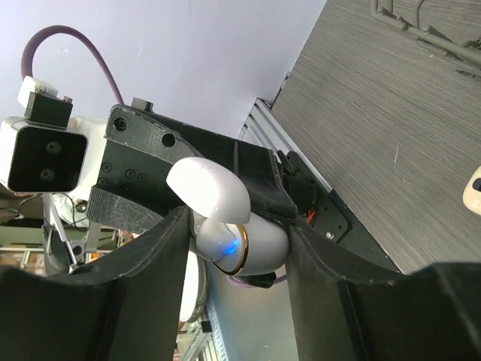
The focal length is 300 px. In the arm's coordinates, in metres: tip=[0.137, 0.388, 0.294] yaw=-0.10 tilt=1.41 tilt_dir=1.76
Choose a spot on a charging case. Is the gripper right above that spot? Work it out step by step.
Charging case: at (259, 252)
Spot straight below the gripper: right of the picture
Error right in the picture: about 0.035 m, after correcting for the viewing angle (in raw pixels, the point is left of the landing spot)
Error up in the picture: about -0.023 m
Picture right, in the arm's axes = (cos(yaw), sin(yaw)) = (cos(-0.10), sin(-0.10)) = (0.995, -0.100)
Picture up, in the arm's axes = (-sin(yaw), cos(yaw)) = (0.100, 0.995)
Move = error right * picture right + error up * picture up = 0.035 * (0.995, -0.100) + (-0.023) * (0.100, 0.995) = (0.033, -0.026) m
Target = tip + move = (0.137, 0.388) + (0.033, -0.026) = (0.170, 0.362) m
Length of the move = sqrt(0.033^2 + (-0.026)^2) = 0.042 m
Lined up (within 0.02 m)? 0.042 >= 0.02, so no
